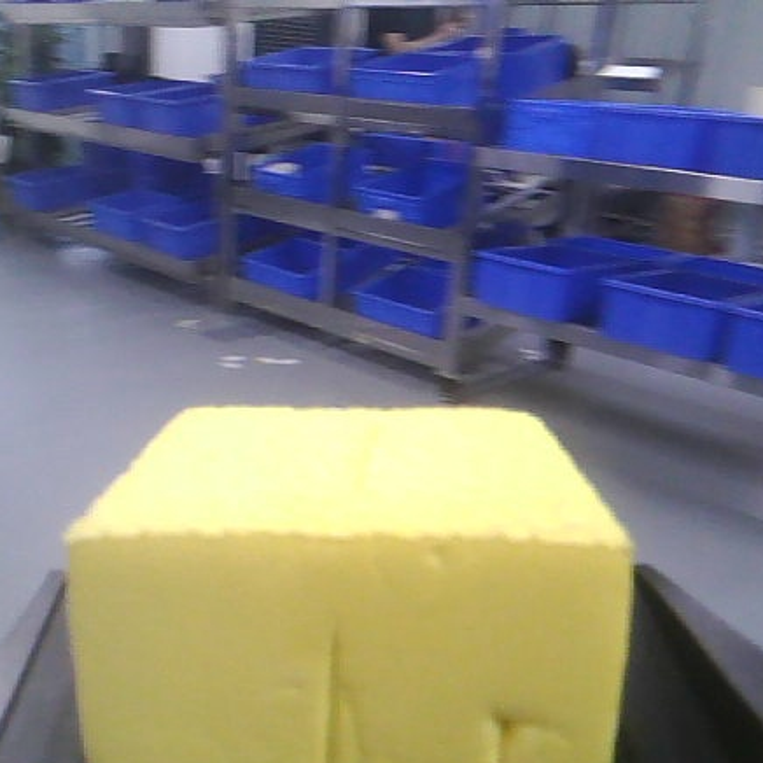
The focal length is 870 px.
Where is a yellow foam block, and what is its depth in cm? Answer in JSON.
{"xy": [350, 615], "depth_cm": 8.3}
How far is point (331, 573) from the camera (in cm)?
8.2
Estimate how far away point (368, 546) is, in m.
0.08
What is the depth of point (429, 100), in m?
2.77
